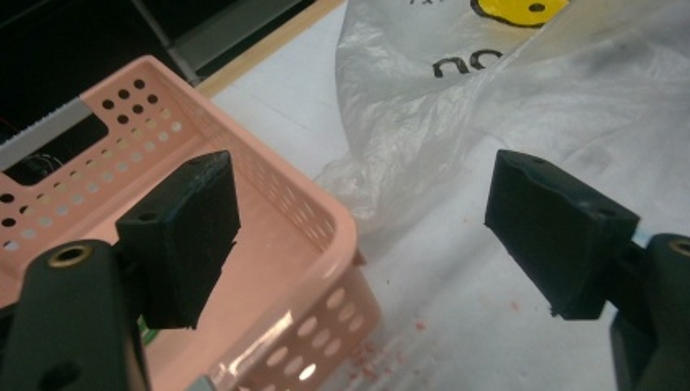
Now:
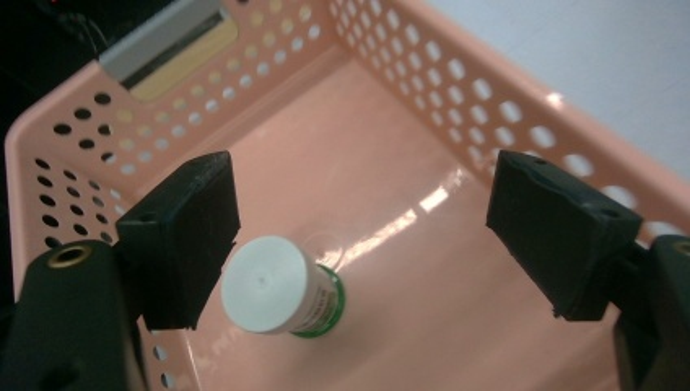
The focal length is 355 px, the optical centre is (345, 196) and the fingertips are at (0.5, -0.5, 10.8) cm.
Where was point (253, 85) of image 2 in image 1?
[128, 169]
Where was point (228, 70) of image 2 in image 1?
[104, 158]
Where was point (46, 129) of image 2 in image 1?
out of view
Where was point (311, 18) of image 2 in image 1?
[171, 117]
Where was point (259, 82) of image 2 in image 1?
[134, 166]
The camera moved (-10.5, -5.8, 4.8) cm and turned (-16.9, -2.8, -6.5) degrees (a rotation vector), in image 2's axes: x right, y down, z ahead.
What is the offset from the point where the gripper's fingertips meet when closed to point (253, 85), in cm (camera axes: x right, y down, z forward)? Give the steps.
In image 1: (128, 169)
Lens distortion: small
Corrected for the turn = (128, 169) rotated by (16.9, 2.8, 6.5) degrees = (146, 35)
Parallax in x = 146 − 253 = -107 px
Pixels from centre = 146 − 345 = -199 px
Depth = (focal length × move right − pixels from centre × move ahead) ÷ parallax = (355 × (-10.5) − (-199) × 4.8) ÷ (-107) = (-3727.5 − (-955.2)) ÷ (-107) = -2772.3 ÷ (-107) = 25.9 cm
Right of the camera = (x − centre x) × depth ÷ focal length = (253 − 345) × 25.9 ÷ 355 = -6.7 cm
Down from the camera = (y − centre y) × depth ÷ focal length = (85 − 196) × 25.9 ÷ 355 = -8.1 cm
From the fingertips = (right, down, depth) − fingertips = (-6.7, -8.1, 25.9) − (0.5, -0.5, 10.8) = (-7.2, -7.6, 15.1) cm
Is that point where the fingertips would close? no
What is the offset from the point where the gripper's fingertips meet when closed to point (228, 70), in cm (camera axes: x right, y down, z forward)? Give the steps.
In image 1: (104, 158)
Lens distortion: small
Corrected for the turn = (104, 158) rotated by (16.9, 2.8, 6.5) degrees = (121, 20)
Parallax in x = 121 − 228 = -107 px
Pixels from centre = 121 − 345 = -224 px
Depth = (focal length × move right − pixels from centre × move ahead) ÷ parallax = (355 × (-10.5) − (-224) × 4.8) ÷ (-107) = (-3727.5 − (-1075.2)) ÷ (-107) = -2652.3 ÷ (-107) = 24.8 cm
Right of the camera = (x − centre x) × depth ÷ focal length = (228 − 345) × 24.8 ÷ 355 = -8.2 cm
Down from the camera = (y − centre y) × depth ÷ focal length = (70 − 196) × 24.8 ÷ 355 = -8.8 cm
From the fingertips = (right, down, depth) − fingertips = (-8.2, -8.8, 24.8) − (0.5, -0.5, 10.8) = (-8.7, -8.3, 14.0) cm
Is that point where the fingertips would close? no
